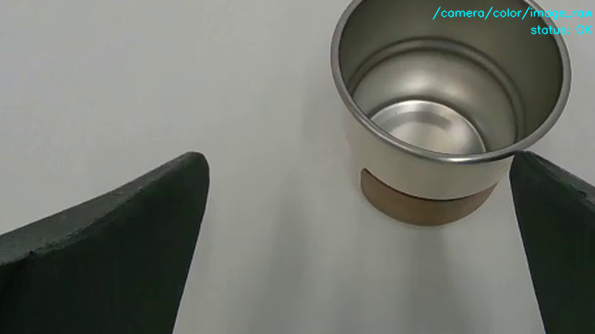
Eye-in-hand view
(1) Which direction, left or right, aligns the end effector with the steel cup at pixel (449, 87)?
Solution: right
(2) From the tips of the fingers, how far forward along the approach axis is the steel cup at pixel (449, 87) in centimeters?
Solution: about 7.1 centimetres
